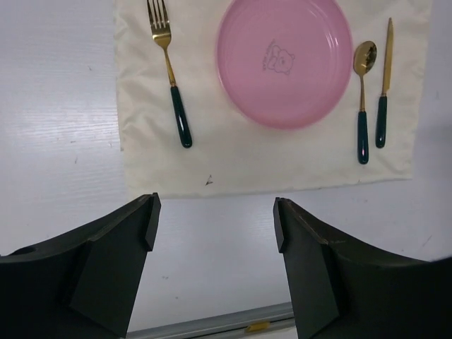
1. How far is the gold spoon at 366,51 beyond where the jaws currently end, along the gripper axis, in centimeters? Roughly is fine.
Roughly 32 cm.
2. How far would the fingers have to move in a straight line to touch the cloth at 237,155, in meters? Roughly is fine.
I estimate 0.26 m.
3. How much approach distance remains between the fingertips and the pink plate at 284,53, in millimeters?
Around 296 mm to go.
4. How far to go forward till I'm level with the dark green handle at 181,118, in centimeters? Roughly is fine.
Roughly 21 cm ahead of the tips.
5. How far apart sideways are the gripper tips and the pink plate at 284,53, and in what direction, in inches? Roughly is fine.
It comes to 3 in right.
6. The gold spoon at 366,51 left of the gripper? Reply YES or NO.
NO
